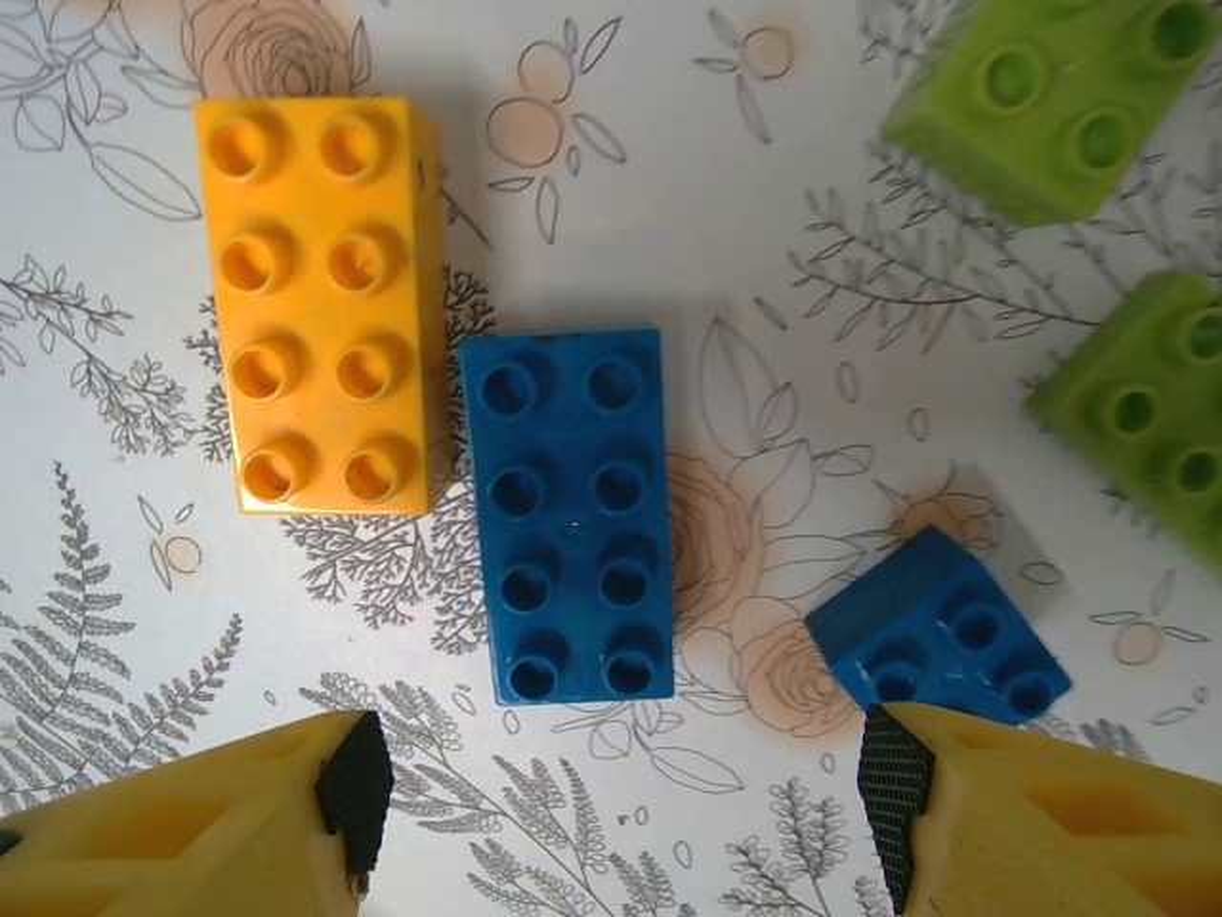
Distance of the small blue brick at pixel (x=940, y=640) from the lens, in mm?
It's roughly 125mm from the lens.
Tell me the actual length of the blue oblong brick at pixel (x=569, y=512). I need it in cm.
I'd put the blue oblong brick at pixel (x=569, y=512) at 6.3cm.
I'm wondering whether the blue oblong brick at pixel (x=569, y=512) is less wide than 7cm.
yes
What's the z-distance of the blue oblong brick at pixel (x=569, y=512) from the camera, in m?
0.121m from the camera.
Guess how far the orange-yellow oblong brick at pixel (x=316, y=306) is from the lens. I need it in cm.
Approximately 11.3cm.
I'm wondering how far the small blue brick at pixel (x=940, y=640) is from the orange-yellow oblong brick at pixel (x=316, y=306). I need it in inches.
Close to 4.5in.
